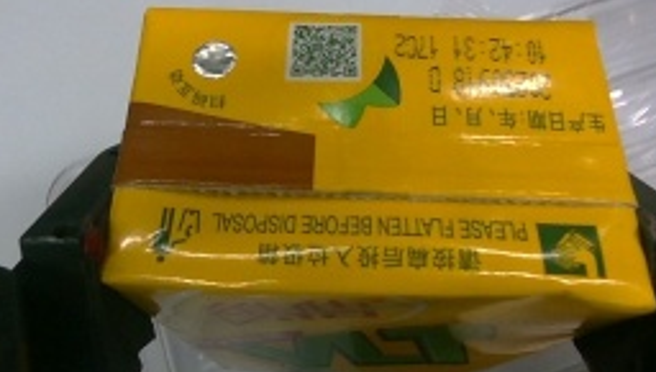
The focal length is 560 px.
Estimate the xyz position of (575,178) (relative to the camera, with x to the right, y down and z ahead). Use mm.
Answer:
(33, -1, 76)

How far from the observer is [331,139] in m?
0.08

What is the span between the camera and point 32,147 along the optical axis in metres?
0.23

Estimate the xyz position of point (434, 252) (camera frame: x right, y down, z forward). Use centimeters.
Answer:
(1.3, 0.8, 7.2)

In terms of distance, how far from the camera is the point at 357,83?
0.08 m

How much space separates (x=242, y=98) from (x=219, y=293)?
0.03 metres

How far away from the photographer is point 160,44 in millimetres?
80

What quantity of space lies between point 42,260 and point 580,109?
74 millimetres

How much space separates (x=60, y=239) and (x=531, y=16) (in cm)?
23.8

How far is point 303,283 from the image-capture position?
2.75 inches

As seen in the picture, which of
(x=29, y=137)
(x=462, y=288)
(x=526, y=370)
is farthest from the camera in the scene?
(x=29, y=137)

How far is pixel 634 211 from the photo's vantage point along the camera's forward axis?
0.07 metres

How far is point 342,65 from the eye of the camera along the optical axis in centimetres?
8.0

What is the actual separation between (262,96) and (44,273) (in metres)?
0.04

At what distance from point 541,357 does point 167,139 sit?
0.572 ft

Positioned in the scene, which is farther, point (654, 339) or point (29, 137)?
point (29, 137)

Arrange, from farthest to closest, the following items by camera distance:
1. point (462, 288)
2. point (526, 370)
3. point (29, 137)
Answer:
1. point (29, 137)
2. point (526, 370)
3. point (462, 288)

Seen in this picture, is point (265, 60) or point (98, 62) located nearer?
point (265, 60)

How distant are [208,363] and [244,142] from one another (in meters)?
0.15

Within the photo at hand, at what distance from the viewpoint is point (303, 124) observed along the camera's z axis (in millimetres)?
77

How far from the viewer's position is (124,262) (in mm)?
70

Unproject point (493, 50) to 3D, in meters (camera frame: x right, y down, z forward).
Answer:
(0.024, -0.020, 0.082)
